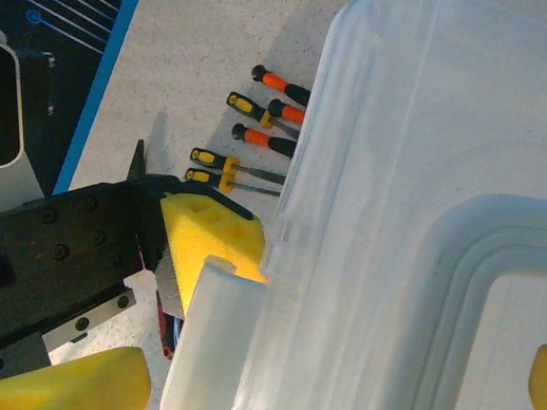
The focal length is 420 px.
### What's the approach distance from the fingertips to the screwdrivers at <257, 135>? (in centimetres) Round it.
29 centimeters.

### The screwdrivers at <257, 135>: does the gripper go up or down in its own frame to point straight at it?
Down.

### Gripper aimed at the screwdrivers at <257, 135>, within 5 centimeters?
No.

